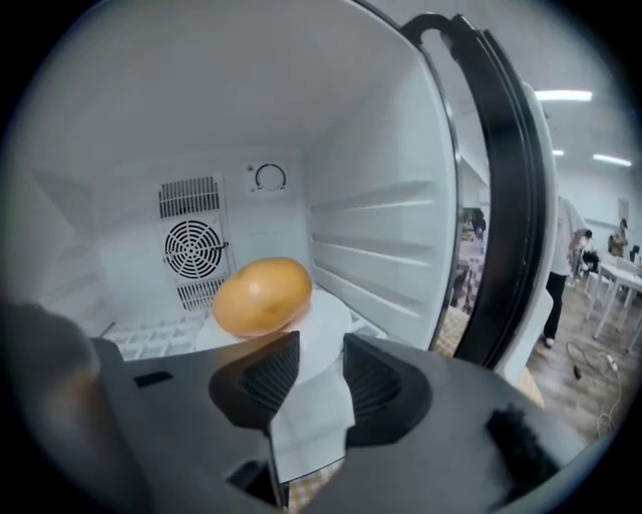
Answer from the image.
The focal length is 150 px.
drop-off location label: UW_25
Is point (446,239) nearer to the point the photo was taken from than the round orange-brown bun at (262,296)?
yes

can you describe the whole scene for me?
a gripper with black fingers is reaching toward a white compartment with a vented back panel, where a smooth orange-tan rounded object sits on something white and round. the door is open on the right, with a black edge. beyond it there's a bright room with white tables, people and a cable on a wood-look floor.

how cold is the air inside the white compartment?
i can't tell the temperature from a photo.

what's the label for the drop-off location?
the drop-off location label is UW_25.

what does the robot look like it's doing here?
it seems to be putting something into, or taking something out of, a small open fridge-like compartment.

